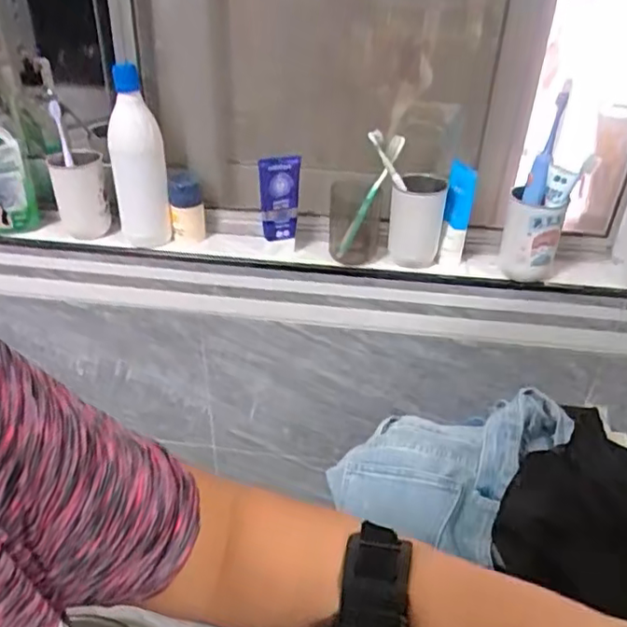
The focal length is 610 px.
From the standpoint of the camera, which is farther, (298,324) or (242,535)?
(298,324)

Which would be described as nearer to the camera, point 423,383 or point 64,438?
point 64,438

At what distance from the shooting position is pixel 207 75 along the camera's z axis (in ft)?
2.915

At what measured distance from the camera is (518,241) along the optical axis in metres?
0.905

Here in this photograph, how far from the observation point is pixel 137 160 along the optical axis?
2.917ft

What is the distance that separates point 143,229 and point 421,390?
52.5 centimetres

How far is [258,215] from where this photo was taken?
3.164 feet

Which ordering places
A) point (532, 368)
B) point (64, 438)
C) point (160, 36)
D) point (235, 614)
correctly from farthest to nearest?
point (532, 368)
point (160, 36)
point (235, 614)
point (64, 438)

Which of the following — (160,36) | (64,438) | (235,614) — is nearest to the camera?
(64,438)

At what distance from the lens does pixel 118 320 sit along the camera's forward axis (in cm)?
102.7

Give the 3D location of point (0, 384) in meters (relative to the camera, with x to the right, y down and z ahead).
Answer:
(-0.131, 0.030, 0.254)

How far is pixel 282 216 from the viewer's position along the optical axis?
0.945m

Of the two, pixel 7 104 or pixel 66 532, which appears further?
pixel 7 104

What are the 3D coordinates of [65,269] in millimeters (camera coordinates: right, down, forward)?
(-408, -73, 997)

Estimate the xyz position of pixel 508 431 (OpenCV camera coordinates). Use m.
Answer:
(0.224, 0.135, 0.694)

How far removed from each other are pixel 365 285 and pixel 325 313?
0.081m

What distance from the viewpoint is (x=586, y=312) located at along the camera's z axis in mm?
922

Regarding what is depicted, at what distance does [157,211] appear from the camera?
925 millimetres

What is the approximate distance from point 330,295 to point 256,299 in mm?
121

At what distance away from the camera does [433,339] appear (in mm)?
974

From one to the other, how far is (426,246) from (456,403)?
10.60 inches

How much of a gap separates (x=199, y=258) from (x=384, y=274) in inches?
11.53

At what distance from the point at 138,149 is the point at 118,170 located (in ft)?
0.165
